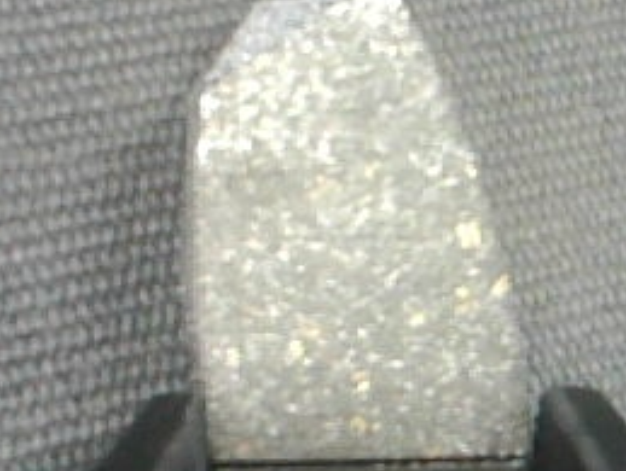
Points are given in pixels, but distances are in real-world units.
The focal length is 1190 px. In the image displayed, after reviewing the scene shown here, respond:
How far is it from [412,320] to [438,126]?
20mm

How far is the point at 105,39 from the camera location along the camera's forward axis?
0.449ft

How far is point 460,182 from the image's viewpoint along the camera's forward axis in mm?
120

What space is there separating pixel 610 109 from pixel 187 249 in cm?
6.2

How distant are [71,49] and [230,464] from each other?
1.99 inches

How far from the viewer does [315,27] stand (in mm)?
123

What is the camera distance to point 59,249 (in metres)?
0.134

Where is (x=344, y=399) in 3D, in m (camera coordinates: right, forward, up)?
(0.003, 0.119, -0.016)

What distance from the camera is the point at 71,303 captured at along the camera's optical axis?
0.133 meters

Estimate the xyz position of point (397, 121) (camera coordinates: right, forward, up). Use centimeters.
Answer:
(0.9, 12.1, 1.2)

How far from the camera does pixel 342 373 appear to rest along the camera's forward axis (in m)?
0.119

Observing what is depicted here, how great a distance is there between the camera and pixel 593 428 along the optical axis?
111 millimetres

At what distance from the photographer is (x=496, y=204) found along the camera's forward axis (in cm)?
14.6

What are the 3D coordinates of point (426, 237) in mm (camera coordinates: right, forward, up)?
(11, 120, 0)

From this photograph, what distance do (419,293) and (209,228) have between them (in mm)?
22

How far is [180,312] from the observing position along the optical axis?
0.136 meters
